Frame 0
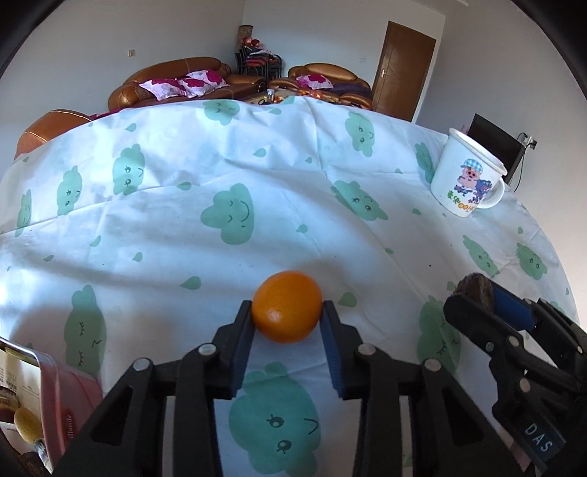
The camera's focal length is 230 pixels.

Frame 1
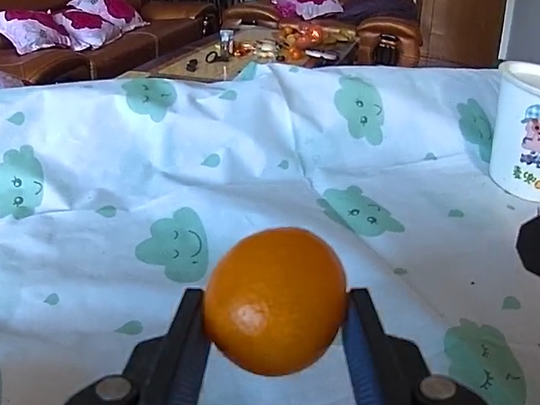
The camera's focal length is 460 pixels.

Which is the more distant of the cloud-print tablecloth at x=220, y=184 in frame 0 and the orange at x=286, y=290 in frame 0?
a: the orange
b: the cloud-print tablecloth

b: the cloud-print tablecloth

